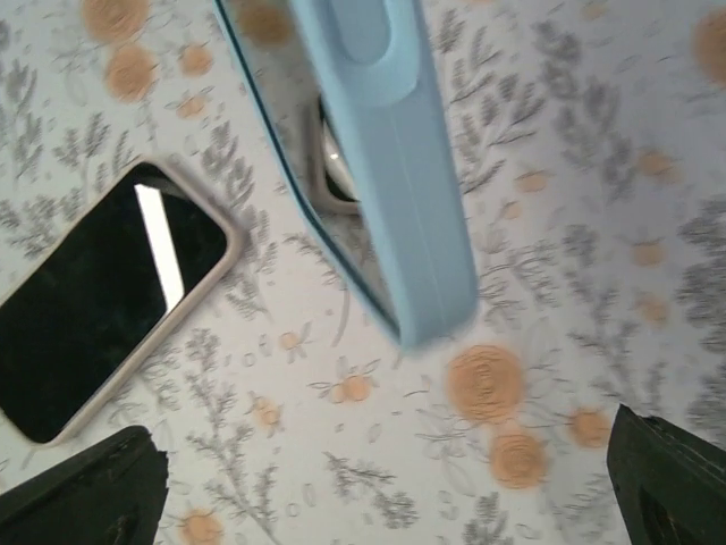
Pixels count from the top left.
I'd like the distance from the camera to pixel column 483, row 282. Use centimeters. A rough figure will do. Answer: 25 centimeters
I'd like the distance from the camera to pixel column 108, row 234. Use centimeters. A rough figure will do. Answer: 26 centimeters
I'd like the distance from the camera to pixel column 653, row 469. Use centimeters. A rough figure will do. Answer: 8 centimeters
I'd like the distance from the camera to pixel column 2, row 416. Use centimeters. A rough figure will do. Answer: 25 centimeters
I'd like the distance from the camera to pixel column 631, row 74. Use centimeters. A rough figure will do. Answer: 25 centimeters
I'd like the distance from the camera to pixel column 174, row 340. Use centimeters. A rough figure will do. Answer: 26 centimeters
